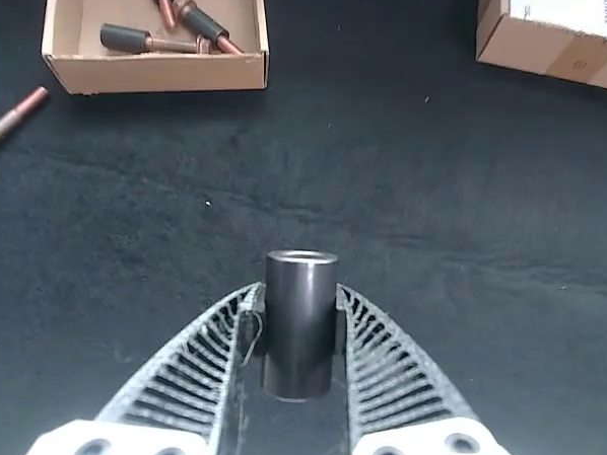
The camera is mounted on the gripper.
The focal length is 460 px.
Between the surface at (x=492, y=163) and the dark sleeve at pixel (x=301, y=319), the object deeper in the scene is the surface at (x=492, y=163).
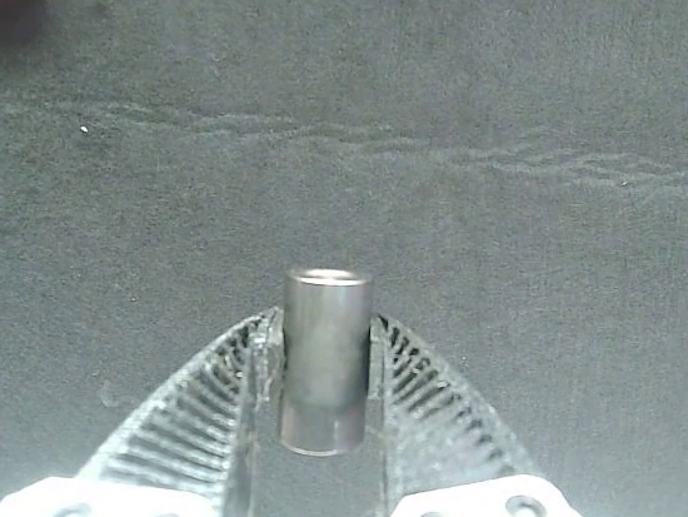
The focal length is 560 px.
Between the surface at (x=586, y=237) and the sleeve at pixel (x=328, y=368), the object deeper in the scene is the surface at (x=586, y=237).
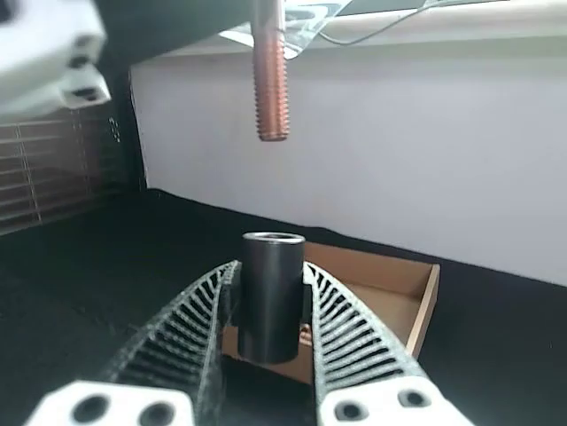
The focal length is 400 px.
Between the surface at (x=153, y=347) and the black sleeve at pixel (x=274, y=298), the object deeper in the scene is the black sleeve at pixel (x=274, y=298).
